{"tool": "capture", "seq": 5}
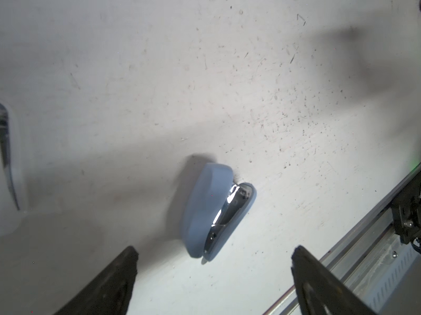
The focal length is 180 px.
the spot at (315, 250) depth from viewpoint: 197 mm
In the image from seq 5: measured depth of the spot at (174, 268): 132 mm
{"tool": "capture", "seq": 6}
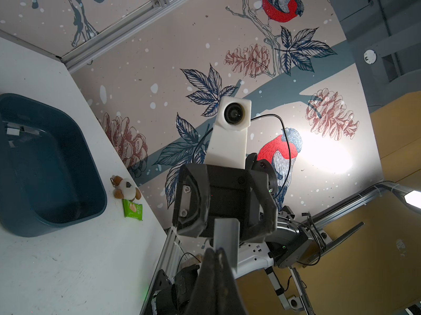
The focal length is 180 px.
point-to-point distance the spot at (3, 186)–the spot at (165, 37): 617 mm
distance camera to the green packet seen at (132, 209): 572 mm
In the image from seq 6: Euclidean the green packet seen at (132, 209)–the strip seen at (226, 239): 550 mm
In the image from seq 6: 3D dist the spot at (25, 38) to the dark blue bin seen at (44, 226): 557 mm
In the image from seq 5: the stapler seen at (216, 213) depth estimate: 119 mm
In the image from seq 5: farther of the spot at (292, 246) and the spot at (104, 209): the spot at (292, 246)
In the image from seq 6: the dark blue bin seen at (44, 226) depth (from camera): 276 mm
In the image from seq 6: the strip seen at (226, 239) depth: 97 mm
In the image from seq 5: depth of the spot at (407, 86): 286 mm
